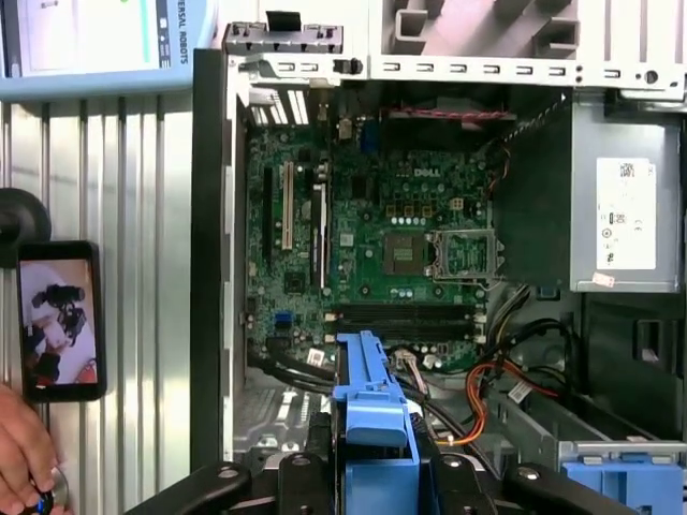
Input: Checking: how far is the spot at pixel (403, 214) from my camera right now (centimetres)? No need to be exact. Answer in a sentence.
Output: Relative to the camera, the spot at pixel (403, 214) sits at a depth of 43 cm.
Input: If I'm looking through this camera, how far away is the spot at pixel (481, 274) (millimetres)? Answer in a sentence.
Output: The depth of the spot at pixel (481, 274) is 414 mm.
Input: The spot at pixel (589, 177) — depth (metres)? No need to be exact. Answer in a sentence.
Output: The range from the camera to the spot at pixel (589, 177) is 0.29 m.
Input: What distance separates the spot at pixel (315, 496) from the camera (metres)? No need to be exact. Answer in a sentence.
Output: Looking through the camera, the spot at pixel (315, 496) is about 0.09 m away.
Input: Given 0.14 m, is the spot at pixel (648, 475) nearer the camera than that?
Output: No
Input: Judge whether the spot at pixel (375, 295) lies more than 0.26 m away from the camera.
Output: Yes
